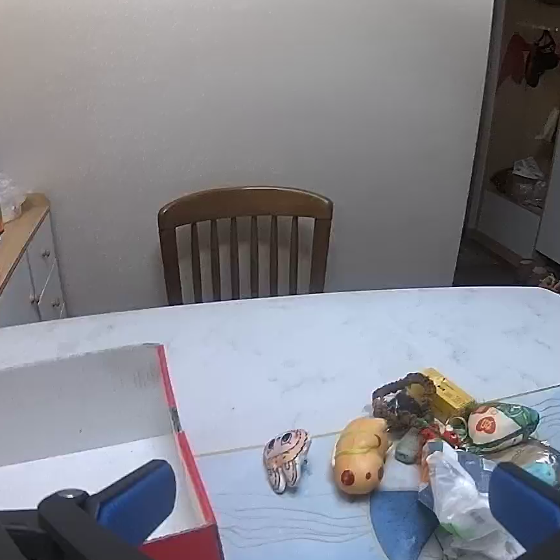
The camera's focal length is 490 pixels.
Q: Should the yellow box seen at x=451, y=400 be moved right or left so that it lands in the horizontal middle of the photo?
A: left
Q: The tan animal toy seen at x=361, y=447 is the destination. Which way should the yellow box seen at x=451, y=400 be pushed: left or right?
A: left
Q: Does the tan animal toy seen at x=361, y=447 come in wider than 3.4 inches?
A: no
